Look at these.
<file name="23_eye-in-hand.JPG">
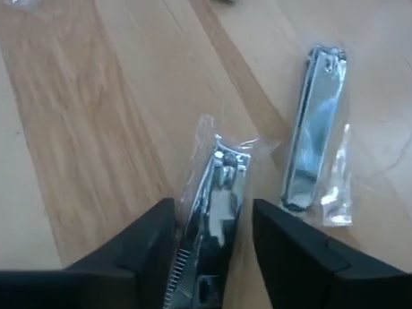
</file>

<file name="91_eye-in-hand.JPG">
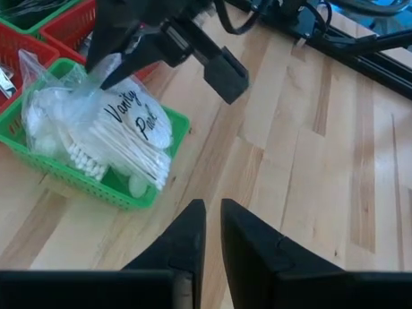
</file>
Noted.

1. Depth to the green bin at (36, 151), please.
9.5 inches
